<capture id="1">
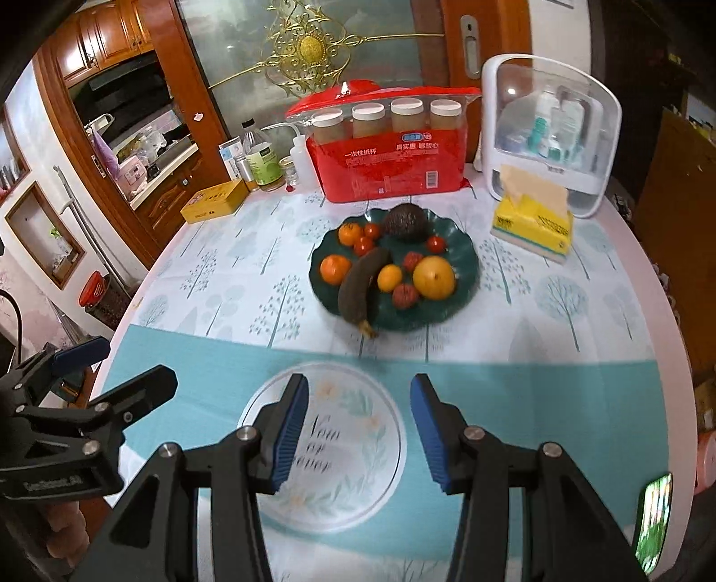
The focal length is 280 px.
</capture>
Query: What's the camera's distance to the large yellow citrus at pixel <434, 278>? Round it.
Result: The z-distance from the camera to the large yellow citrus at pixel <434, 278> is 0.32 metres.
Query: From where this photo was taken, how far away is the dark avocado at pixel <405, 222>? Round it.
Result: Along the camera's viewing axis, the dark avocado at pixel <405, 222> is 0.39 metres out.
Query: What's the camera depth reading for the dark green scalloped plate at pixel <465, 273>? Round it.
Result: In camera coordinates, the dark green scalloped plate at pixel <465, 273> has a depth of 0.35 metres.
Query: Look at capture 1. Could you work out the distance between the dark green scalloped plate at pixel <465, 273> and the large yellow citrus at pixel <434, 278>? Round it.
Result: A string stretched from the dark green scalloped plate at pixel <465, 273> to the large yellow citrus at pixel <434, 278> would measure 0.06 metres.
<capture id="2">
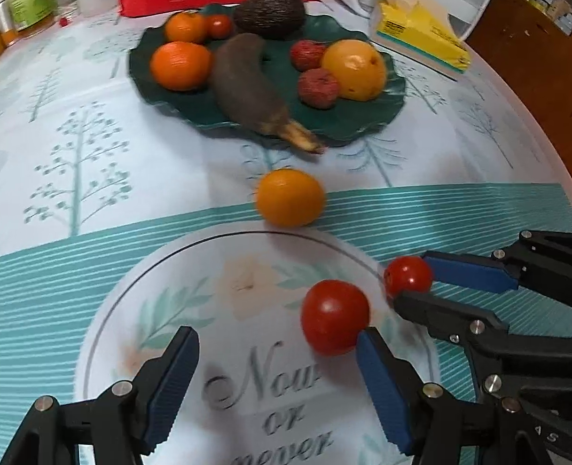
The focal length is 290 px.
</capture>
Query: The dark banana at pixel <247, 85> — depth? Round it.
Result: From where the picture was taken, the dark banana at pixel <247, 85> is about 0.15 metres away.
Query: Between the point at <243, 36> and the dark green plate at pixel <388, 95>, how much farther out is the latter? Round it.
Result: From the viewpoint, the dark green plate at pixel <388, 95> is farther than the point at <243, 36> by approximately 0.03 metres.
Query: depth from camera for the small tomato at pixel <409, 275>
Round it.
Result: From the viewpoint of this photo, the small tomato at pixel <409, 275> is 0.14 metres away.
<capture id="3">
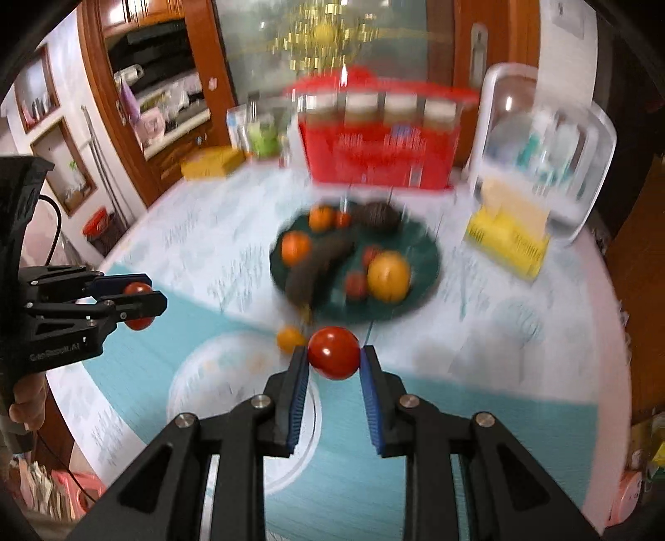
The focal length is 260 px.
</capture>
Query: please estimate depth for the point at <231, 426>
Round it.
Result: The picture puts the point at <231, 426> at a depth of 0.06 metres.
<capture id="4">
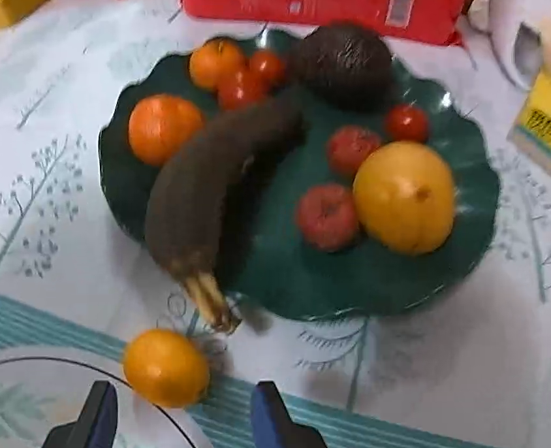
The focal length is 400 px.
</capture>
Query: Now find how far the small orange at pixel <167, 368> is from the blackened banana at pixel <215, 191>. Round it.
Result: A string stretched from the blackened banana at pixel <215, 191> to the small orange at pixel <167, 368> would measure 0.08 metres.
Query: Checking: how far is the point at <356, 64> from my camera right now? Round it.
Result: The distance between the lens and the point at <356, 64> is 0.24 metres.
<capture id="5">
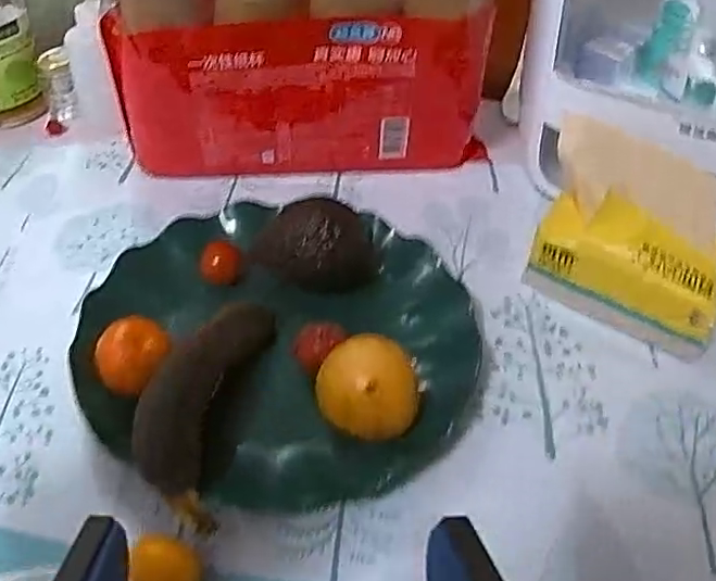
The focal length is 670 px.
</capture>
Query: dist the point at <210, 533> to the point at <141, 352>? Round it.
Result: The 3D distance between the point at <210, 533> and the point at <141, 352> comes to 0.11 metres.
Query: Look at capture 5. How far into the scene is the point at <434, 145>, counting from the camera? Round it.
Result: The distance from the camera to the point at <434, 145> is 0.53 metres.
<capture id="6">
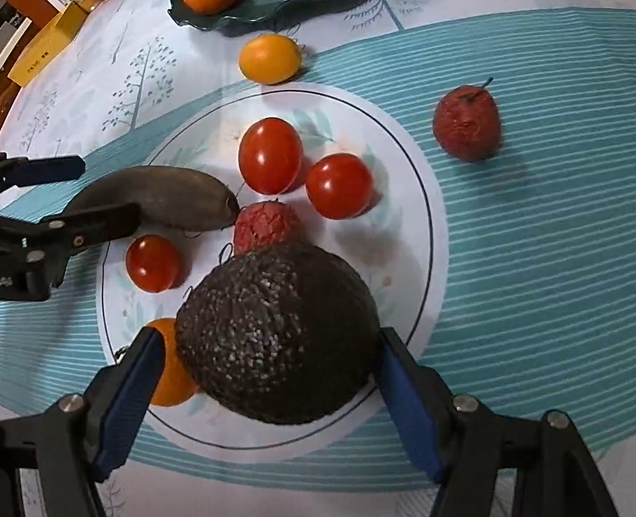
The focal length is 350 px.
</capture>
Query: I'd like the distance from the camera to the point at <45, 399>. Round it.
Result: The point at <45, 399> sits 0.18 metres from the camera.
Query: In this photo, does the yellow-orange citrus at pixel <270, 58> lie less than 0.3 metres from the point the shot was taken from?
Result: yes
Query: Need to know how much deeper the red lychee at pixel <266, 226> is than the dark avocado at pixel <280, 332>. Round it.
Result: From the camera, the red lychee at pixel <266, 226> is more distant than the dark avocado at pixel <280, 332> by 0.04 metres.
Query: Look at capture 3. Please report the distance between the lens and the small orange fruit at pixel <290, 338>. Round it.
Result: Looking through the camera, the small orange fruit at pixel <290, 338> is about 0.27 metres away.
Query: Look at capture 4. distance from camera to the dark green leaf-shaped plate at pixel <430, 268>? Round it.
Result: Relative to the camera, the dark green leaf-shaped plate at pixel <430, 268> sits at a depth of 0.19 metres.
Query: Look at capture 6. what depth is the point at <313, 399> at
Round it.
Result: The camera sees the point at <313, 399> at a depth of 0.10 metres.
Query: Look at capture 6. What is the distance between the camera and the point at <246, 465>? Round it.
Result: In camera coordinates, the point at <246, 465> has a depth of 0.13 metres.
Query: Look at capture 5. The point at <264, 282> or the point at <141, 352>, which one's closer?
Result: Of the two, the point at <141, 352> and the point at <264, 282>, the one nearest the camera is the point at <141, 352>.
